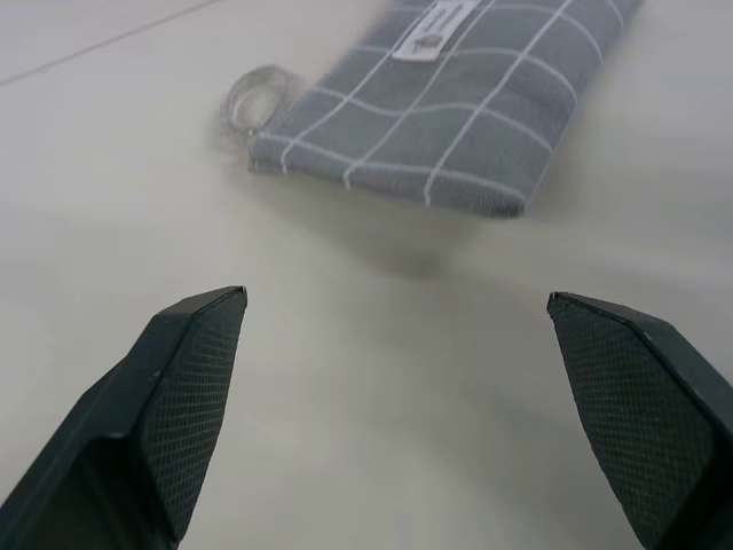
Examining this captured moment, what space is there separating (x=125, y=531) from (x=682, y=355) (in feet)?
0.267

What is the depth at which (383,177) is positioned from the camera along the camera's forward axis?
0.172 m

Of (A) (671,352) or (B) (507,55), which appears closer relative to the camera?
(A) (671,352)

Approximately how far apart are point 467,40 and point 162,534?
21.5cm

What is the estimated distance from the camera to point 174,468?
2.56 inches

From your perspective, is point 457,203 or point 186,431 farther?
point 457,203

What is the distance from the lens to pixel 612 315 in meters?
0.078

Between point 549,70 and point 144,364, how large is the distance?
184 millimetres

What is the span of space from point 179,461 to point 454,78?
18.1 centimetres

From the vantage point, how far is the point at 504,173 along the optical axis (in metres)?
0.154

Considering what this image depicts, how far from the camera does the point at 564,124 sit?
0.576 ft

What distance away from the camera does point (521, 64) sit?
0.180m

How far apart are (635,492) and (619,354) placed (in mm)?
21

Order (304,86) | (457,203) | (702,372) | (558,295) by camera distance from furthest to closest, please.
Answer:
(304,86), (457,203), (558,295), (702,372)

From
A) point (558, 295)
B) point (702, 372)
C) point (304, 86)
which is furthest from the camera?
point (304, 86)

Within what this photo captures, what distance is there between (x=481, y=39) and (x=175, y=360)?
195 mm

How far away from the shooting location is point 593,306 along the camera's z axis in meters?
0.086

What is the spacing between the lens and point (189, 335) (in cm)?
7.0

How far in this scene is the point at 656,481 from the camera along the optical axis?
0.215 feet

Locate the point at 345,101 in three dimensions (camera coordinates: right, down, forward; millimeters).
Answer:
(-9, -83, 211)

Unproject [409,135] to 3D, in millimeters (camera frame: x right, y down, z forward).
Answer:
(18, -57, 182)

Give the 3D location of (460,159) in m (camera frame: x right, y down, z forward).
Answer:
(0.034, -0.042, 0.160)

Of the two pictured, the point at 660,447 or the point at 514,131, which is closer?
the point at 660,447
